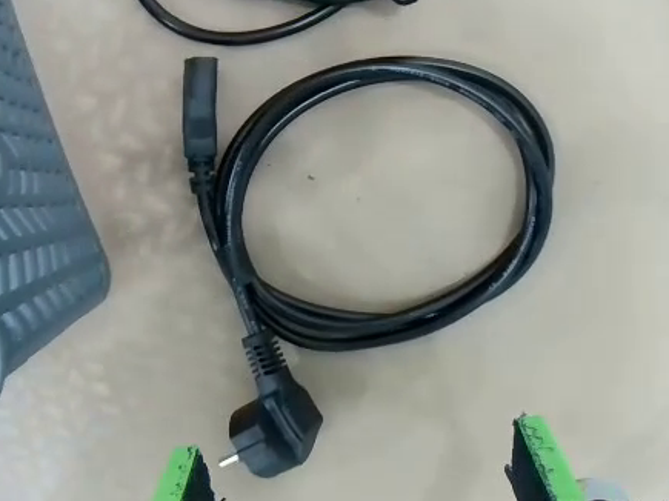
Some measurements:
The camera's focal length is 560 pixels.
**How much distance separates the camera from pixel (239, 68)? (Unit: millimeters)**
251 millimeters

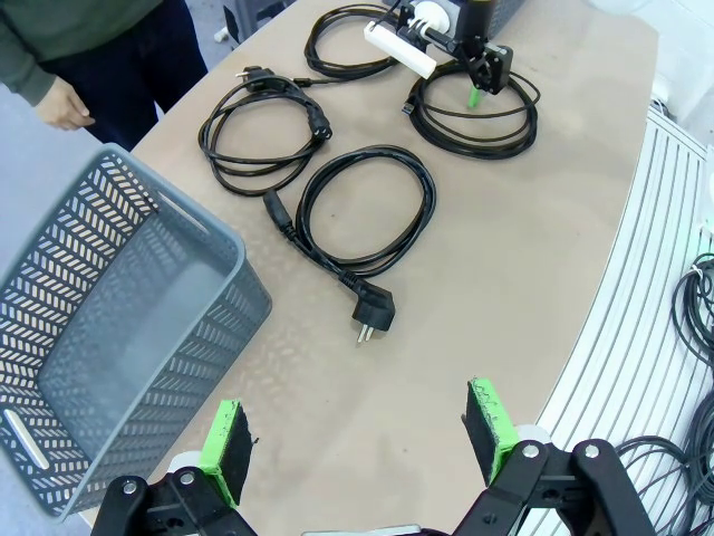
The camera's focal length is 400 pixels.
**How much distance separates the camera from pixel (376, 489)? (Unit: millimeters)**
337 millimeters

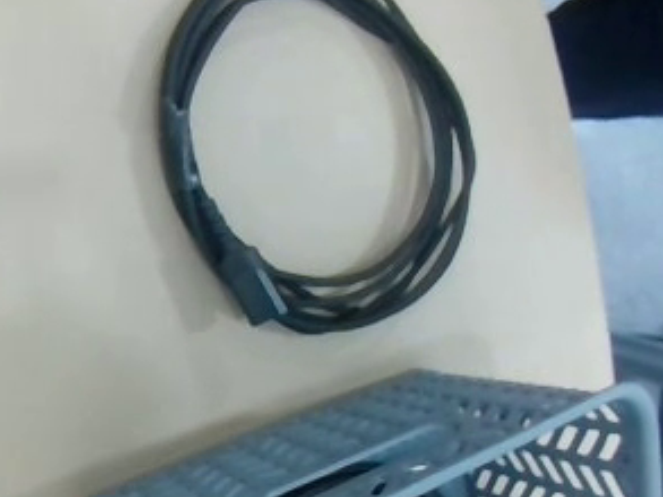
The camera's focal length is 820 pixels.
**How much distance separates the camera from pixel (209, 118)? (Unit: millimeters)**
346 millimeters

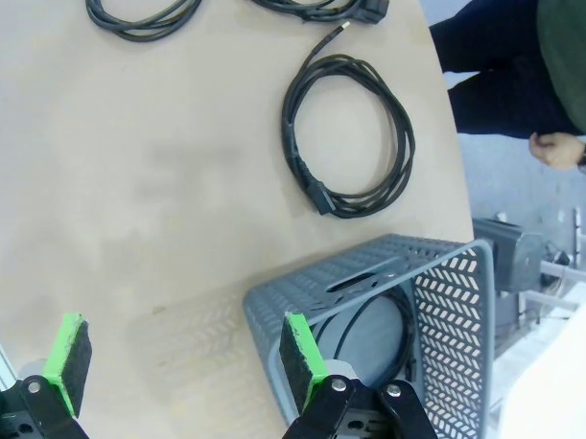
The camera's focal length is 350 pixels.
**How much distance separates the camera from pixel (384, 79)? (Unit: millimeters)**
369 millimeters

